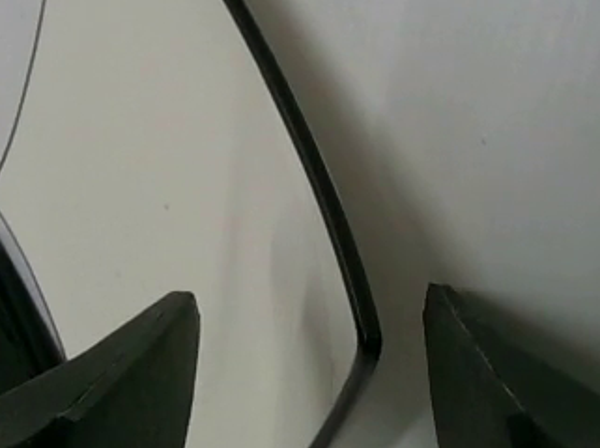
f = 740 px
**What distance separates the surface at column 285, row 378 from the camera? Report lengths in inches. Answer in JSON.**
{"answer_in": 8.5}

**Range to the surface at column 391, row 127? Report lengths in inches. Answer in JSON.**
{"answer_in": 6.4}

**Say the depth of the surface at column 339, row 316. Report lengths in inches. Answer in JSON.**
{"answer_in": 7.5}

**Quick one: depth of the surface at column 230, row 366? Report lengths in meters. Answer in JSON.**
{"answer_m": 0.245}

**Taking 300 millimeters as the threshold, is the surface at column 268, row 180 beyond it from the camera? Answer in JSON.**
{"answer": false}

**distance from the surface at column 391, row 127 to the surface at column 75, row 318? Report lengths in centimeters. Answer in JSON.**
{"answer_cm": 26.9}

